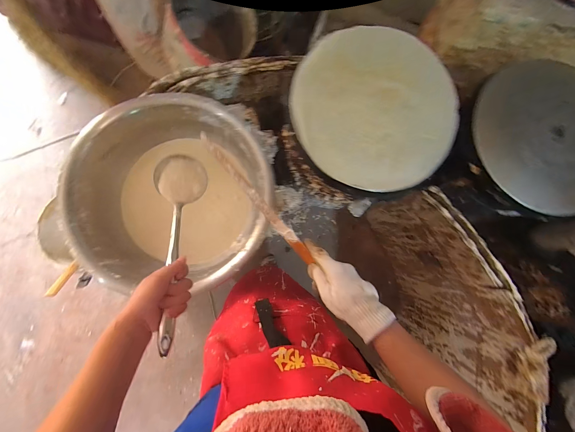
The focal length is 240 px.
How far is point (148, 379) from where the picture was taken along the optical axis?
1.220 metres

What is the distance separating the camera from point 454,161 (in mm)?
668

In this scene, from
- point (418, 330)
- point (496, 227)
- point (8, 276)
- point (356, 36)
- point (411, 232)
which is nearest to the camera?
point (356, 36)

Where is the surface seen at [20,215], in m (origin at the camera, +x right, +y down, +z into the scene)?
(-1.418, -0.001, 1.288)

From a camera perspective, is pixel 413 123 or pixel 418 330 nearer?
pixel 413 123

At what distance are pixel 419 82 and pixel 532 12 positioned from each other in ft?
1.351

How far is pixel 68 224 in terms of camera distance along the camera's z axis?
0.574 metres

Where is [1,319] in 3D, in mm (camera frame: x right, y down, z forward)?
(-1491, 540, 1262)

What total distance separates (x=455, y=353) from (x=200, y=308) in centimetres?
119.7

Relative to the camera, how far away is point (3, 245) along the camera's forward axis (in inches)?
49.56

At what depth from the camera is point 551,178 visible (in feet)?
1.808

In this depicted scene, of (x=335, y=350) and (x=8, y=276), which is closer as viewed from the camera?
(x=335, y=350)

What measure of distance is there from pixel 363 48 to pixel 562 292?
84.5cm

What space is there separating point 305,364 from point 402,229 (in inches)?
36.35

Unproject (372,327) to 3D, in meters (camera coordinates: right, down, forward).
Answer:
(0.119, 0.155, 0.338)

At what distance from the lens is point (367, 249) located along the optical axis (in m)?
1.435

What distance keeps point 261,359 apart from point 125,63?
1.807 metres

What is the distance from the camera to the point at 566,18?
0.690m

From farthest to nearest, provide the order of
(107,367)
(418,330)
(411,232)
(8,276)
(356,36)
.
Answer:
(8,276)
(418,330)
(411,232)
(356,36)
(107,367)

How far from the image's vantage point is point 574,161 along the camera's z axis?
1.750 feet

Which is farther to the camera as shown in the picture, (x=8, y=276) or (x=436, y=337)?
(x=8, y=276)

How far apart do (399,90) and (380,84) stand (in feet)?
0.158

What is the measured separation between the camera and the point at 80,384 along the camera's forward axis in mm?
281
